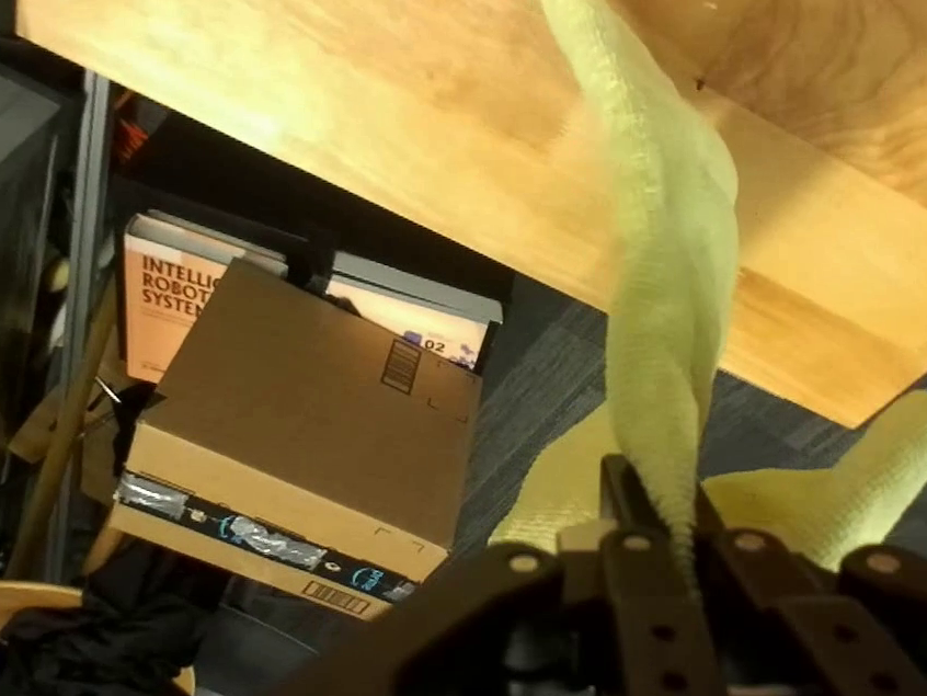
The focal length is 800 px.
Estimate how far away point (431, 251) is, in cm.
100.0
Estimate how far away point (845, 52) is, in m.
0.375
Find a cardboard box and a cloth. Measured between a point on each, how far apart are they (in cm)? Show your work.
Cardboard box: at (306, 431), depth ≈ 83.9 cm
Cloth: at (96, 655), depth ≈ 110.1 cm
Offset across the image ≈ 47.3 cm
Depth offset = 110.1 − 83.9 = 26.2 cm
Total distance = √(offset across the image² + depth offset²) = √(47.3² + 26.2²) = 54.1 cm
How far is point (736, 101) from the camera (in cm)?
39.7
